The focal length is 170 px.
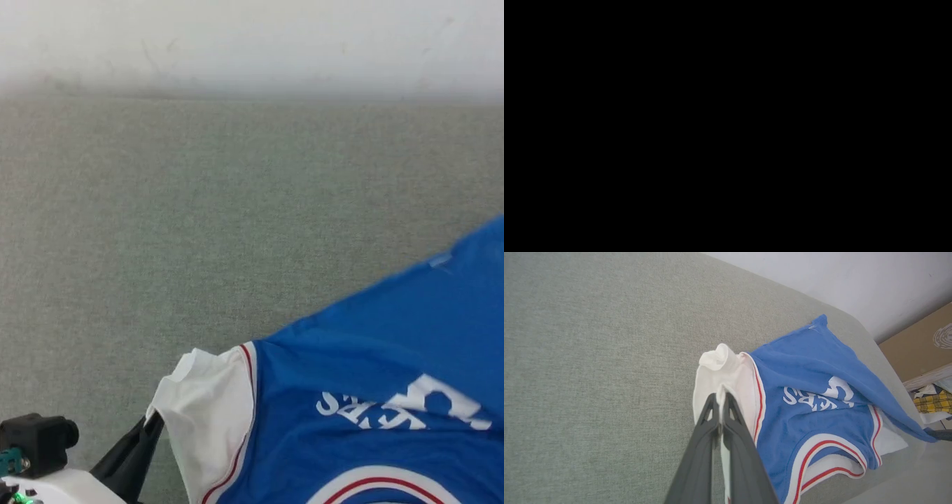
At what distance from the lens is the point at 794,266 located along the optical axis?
0.556 m

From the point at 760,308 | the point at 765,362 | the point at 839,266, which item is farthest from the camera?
the point at 839,266

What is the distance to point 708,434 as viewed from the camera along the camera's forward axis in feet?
0.242

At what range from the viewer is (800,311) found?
38.5cm

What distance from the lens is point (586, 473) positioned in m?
0.128

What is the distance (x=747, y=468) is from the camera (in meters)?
0.061

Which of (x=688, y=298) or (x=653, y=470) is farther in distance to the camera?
(x=688, y=298)

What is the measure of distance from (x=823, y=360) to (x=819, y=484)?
204mm

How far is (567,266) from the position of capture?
0.190 m

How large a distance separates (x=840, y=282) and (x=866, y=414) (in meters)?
0.584

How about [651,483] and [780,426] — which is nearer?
[651,483]

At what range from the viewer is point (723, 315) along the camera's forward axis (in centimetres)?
25.6

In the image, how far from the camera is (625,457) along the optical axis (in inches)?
5.60

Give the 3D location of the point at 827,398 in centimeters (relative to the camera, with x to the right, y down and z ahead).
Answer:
(15.6, 1.9, 26.8)

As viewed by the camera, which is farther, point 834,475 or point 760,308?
point 760,308

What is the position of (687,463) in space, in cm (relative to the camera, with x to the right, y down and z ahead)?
(-1.4, 2.8, 6.2)

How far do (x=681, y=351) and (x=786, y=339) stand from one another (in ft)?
0.584

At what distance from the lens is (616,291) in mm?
201

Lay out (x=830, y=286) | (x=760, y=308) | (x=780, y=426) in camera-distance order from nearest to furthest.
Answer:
(x=780, y=426), (x=760, y=308), (x=830, y=286)

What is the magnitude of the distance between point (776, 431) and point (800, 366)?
4.44 inches

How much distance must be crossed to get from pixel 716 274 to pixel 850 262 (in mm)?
552

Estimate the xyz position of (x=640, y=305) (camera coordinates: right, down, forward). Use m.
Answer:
(-0.105, -0.097, 0.204)

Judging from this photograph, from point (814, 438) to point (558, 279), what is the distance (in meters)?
0.360
